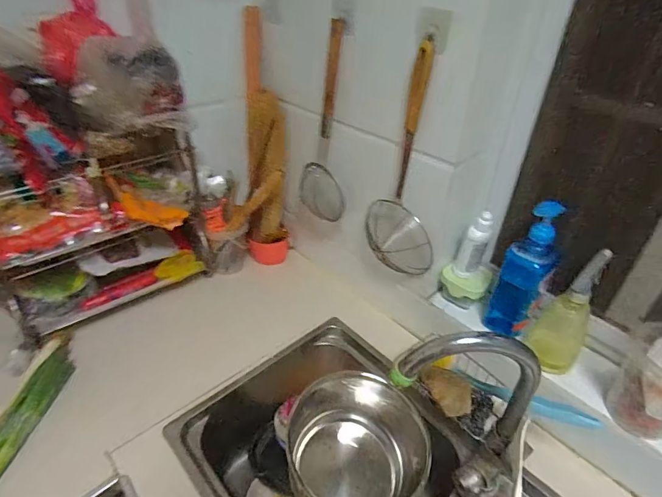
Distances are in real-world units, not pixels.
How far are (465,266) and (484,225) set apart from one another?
4.07 inches

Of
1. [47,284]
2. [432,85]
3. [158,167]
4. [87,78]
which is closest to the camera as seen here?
[432,85]

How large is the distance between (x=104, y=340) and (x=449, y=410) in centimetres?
71.5

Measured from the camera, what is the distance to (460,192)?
71.2 centimetres

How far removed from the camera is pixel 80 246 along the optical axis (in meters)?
0.798

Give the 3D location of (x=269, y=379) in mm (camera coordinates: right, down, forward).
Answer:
(-132, 281, 850)

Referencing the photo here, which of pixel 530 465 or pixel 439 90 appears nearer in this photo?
pixel 439 90

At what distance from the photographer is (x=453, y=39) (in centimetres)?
58.3

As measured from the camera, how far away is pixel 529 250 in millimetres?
676

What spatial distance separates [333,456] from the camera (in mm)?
614

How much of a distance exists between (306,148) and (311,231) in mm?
215

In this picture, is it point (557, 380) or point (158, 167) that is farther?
point (158, 167)

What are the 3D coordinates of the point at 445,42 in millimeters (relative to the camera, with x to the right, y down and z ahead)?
(169, -305, 588)

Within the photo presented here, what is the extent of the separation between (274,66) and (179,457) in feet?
2.750

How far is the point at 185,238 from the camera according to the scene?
1.005 meters

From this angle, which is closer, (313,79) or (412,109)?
(412,109)

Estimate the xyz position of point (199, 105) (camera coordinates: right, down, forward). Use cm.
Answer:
(-38.0, -41.4, 115.2)

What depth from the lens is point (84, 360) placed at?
2.653 ft

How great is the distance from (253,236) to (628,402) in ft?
2.797

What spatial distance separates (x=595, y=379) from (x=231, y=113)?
1131mm

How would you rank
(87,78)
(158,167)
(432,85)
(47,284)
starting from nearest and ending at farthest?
(432,85)
(87,78)
(47,284)
(158,167)

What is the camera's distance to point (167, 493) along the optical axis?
2.090 feet

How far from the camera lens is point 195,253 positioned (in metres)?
1.012
